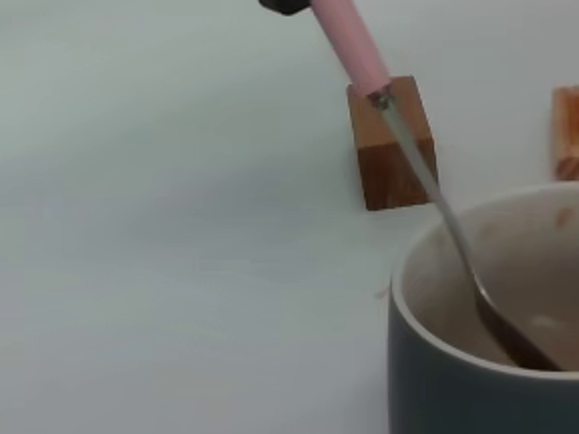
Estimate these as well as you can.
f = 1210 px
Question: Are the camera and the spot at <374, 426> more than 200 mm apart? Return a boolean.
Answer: True

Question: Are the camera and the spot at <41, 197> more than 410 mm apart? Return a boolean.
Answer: True

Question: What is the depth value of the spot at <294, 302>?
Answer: ~452 mm.

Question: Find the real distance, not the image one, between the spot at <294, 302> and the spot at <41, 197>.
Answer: ~158 mm.

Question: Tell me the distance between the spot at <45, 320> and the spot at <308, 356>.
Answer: ~109 mm.

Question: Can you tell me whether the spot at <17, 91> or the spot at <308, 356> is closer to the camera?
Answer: The spot at <308, 356>.

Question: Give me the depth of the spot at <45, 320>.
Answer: ~467 mm.

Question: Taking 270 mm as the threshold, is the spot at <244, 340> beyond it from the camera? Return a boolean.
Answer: True

